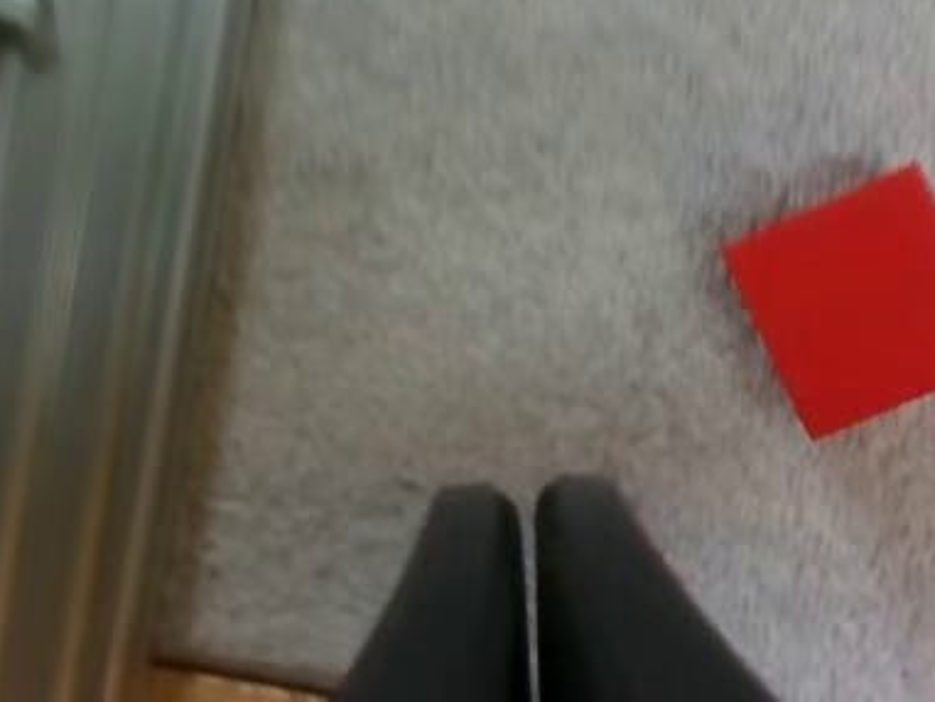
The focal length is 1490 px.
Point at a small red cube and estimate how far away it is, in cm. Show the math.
Location: (867, 298)
Edge pixels: (820, 205), (915, 399)
Span in pixels = √((915 - 820)² + (399 - 205)²) = 216 px
Actual span ≈ 3.8 cm
Depth = focal length · actual span / span in pixels = 1490 · 3.8 / 216 = 26.2 cm
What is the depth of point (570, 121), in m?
0.33
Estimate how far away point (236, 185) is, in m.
0.35
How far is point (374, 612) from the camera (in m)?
0.33
